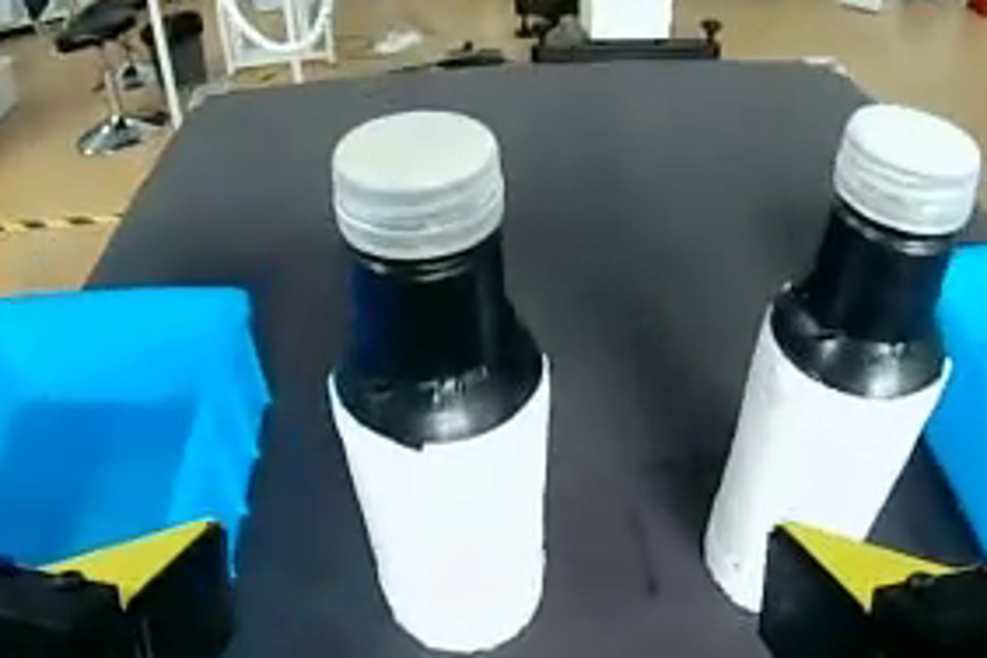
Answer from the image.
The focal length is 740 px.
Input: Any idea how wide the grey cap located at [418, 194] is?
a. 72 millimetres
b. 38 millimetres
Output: b
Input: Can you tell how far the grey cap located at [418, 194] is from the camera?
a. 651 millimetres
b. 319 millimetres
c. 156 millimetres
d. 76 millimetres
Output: c
